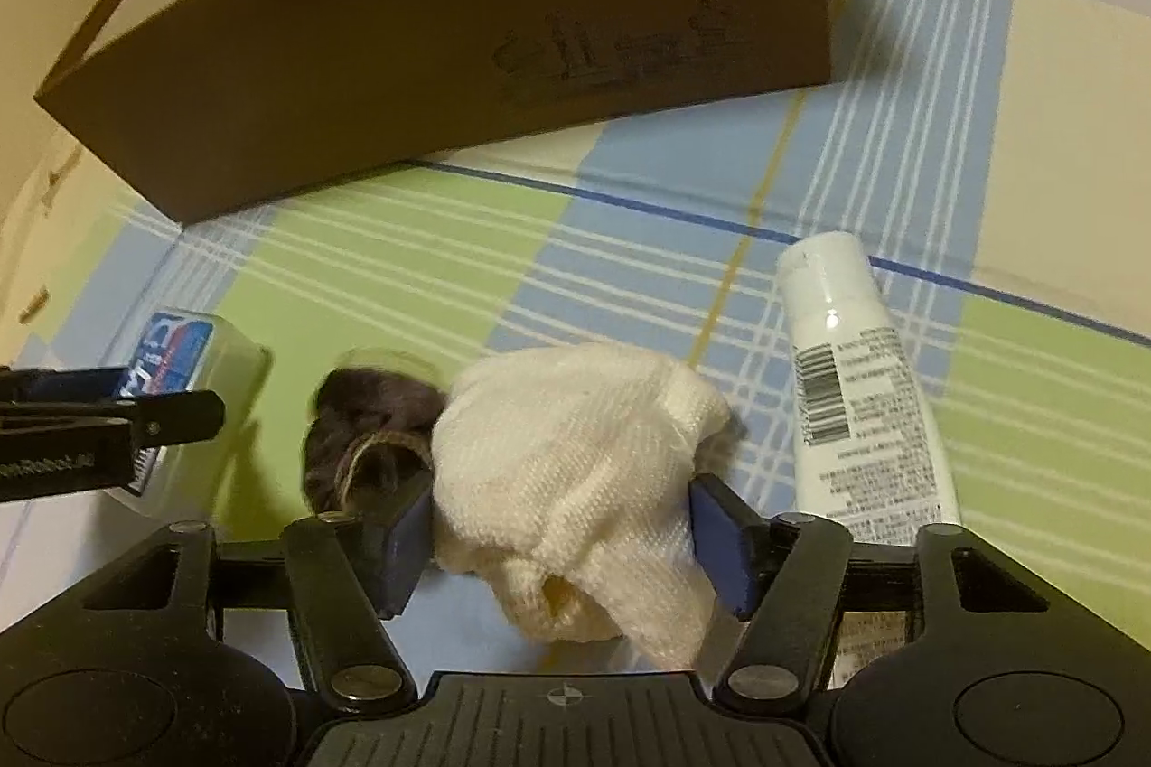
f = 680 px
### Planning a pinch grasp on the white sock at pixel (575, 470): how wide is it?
5.2 centimetres

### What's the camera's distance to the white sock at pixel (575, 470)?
12.5 centimetres

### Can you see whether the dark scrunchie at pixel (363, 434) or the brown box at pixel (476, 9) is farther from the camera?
the brown box

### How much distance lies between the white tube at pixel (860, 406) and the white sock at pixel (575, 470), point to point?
8.3 centimetres

